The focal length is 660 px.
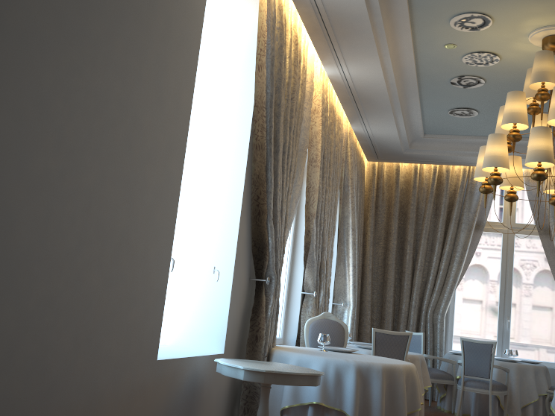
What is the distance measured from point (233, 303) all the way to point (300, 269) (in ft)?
9.14

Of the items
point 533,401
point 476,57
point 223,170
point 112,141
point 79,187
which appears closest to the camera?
point 79,187

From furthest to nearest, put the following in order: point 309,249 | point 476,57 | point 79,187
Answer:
point 309,249, point 476,57, point 79,187

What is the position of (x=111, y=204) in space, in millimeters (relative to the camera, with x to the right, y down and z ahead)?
(-912, -19, 3614)

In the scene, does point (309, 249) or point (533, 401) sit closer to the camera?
point (309, 249)

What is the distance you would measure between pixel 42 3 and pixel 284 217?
3.93 metres

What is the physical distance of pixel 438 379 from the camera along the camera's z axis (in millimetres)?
9706

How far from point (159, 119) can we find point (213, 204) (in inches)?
73.6

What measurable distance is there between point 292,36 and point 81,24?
3.88 metres

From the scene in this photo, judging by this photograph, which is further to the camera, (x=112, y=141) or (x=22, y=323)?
(x=112, y=141)

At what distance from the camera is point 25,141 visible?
2.85m

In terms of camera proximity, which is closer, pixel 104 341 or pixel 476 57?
pixel 104 341

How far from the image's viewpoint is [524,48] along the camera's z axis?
24.1 ft

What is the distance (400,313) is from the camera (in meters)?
11.5

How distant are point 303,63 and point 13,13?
4.83m

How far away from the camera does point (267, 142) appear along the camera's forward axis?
19.7 ft

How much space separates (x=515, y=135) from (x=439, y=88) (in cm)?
245

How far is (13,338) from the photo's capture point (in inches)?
113

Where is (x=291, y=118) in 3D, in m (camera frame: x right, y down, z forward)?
(0.14, -0.90, 6.69)

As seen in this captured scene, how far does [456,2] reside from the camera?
6457 mm

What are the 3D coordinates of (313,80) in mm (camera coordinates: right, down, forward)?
(448, -1580, 8196)

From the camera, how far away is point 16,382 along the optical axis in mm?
2916

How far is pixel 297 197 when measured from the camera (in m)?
7.21
